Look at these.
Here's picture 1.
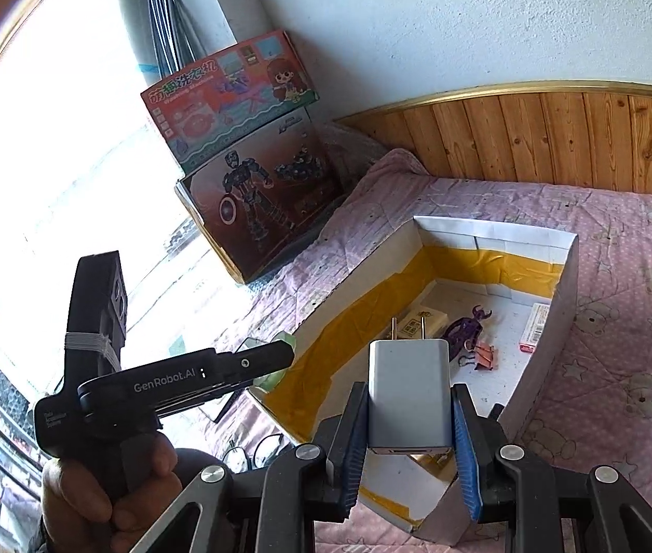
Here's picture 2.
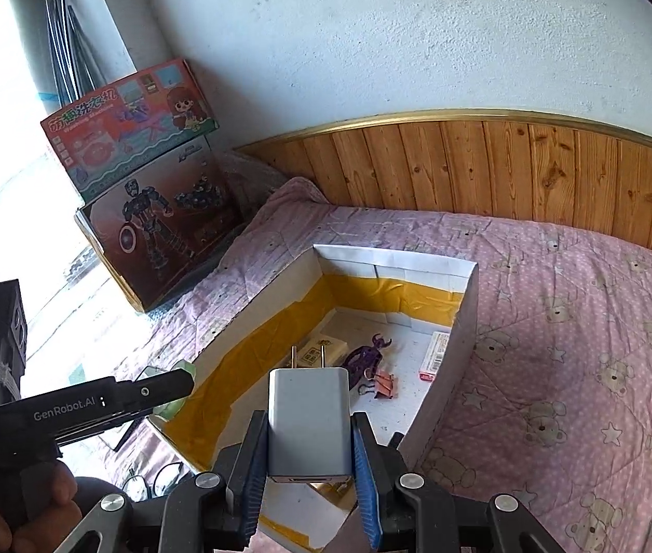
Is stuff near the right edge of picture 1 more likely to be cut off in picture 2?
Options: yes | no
no
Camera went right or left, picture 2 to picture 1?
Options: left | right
left
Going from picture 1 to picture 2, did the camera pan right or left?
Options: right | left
right
